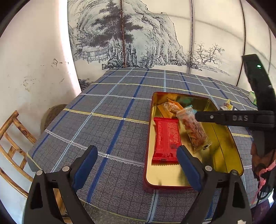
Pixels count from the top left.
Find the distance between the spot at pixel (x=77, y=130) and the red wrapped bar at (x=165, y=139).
21.9 centimeters
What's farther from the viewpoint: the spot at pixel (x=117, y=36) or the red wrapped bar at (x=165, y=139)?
the spot at pixel (x=117, y=36)
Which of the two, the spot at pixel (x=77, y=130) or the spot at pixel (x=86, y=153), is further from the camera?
the spot at pixel (x=77, y=130)
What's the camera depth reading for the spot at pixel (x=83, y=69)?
79.4 centimeters
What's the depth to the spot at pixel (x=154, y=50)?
64.6 centimeters
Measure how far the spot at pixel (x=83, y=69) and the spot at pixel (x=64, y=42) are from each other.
35.7 centimeters
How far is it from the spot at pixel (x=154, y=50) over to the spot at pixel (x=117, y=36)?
28.8 centimeters
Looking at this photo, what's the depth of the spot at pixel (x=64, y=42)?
59.4 centimeters
